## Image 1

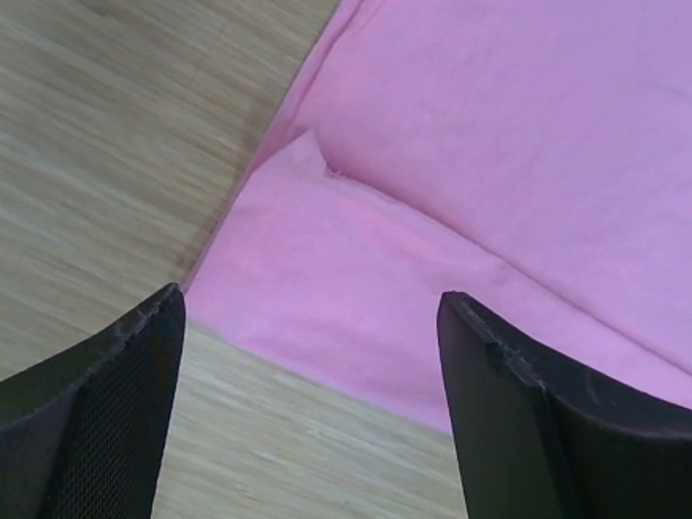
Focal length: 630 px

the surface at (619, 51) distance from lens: 34.2 cm
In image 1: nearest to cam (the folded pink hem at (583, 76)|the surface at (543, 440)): the surface at (543, 440)
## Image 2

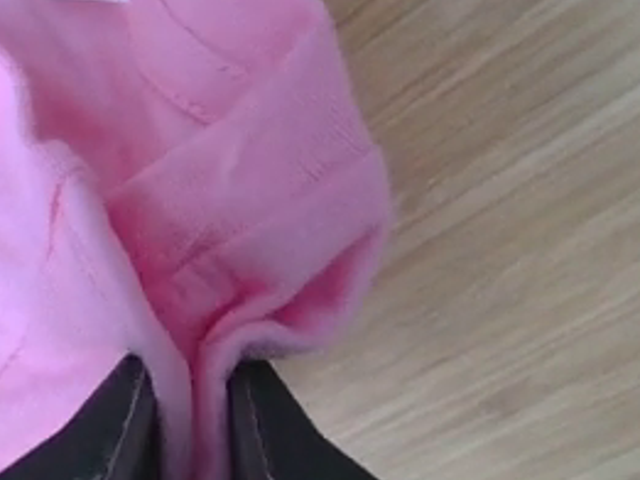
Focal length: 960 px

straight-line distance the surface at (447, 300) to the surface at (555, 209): 2.8 cm
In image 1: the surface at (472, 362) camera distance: 11.8 cm
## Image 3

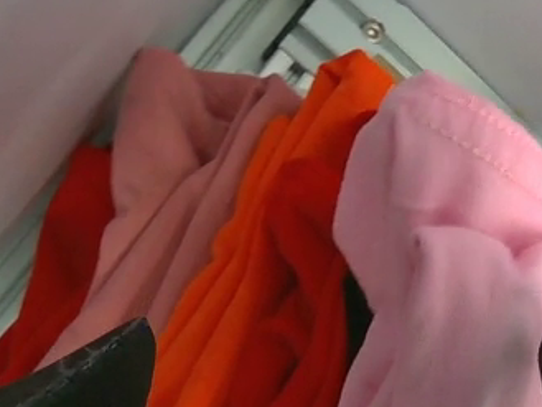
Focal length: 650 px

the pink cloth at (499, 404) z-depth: 13.5 cm
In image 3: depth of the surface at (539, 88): 34.7 cm
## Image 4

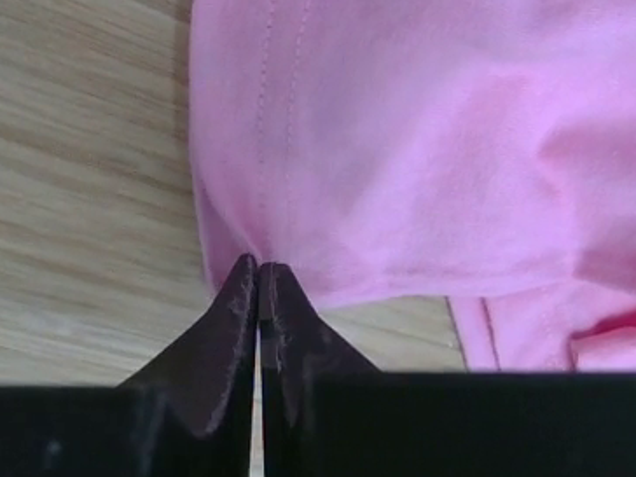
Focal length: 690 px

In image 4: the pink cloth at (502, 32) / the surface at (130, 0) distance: 7.4 cm
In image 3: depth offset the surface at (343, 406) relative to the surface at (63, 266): -12.0 cm
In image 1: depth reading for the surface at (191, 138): 30.4 cm
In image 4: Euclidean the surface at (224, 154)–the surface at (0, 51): 4.7 cm
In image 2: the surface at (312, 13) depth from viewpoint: 18.6 cm
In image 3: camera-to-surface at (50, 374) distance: 11.1 cm
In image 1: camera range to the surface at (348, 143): 32.1 cm
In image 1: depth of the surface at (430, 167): 33.2 cm
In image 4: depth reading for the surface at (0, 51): 12.1 cm
